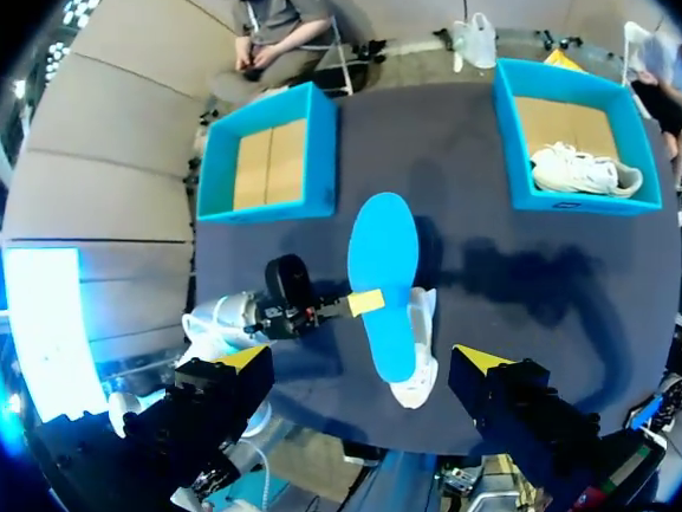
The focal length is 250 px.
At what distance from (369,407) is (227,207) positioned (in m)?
0.710

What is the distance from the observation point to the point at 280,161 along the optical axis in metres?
0.660

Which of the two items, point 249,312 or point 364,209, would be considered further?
point 249,312

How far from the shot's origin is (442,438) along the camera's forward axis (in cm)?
47.8

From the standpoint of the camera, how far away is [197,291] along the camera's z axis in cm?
83.8

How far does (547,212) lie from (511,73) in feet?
1.048

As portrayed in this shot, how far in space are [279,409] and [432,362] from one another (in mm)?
538

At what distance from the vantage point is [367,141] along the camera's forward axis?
22.11 inches

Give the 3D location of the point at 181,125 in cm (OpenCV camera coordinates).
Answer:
(-150.4, -119.1, 172.5)

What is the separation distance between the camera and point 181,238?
1.792 meters

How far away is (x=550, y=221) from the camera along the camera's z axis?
39.1cm

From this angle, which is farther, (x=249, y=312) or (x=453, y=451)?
(x=453, y=451)

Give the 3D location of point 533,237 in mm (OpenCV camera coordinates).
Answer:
(404, -42, 410)

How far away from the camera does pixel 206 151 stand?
1.999ft

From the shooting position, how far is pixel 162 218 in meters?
1.619

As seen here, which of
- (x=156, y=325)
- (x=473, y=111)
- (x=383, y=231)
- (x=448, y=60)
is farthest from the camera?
(x=156, y=325)

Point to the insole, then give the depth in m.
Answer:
[385,283], 0.297 m

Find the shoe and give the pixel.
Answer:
[419,323]

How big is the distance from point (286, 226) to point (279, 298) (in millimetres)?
363
